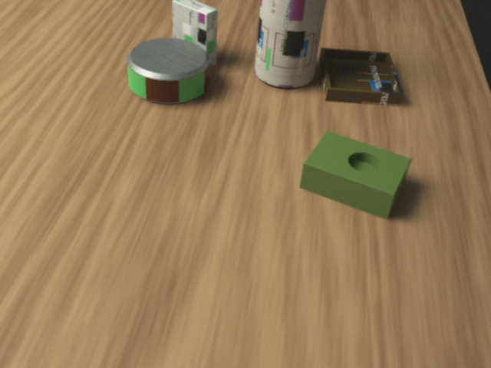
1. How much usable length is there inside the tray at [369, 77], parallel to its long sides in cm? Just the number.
8.5
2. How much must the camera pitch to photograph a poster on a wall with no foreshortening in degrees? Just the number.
40
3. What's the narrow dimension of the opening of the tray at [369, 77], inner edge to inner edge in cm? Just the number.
7.2
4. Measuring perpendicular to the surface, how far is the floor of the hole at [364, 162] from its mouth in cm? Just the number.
1.0
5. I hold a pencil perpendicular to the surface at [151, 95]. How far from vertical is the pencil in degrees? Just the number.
90
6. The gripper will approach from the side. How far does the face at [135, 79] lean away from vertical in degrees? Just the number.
0
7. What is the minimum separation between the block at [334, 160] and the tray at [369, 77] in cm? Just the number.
9.5
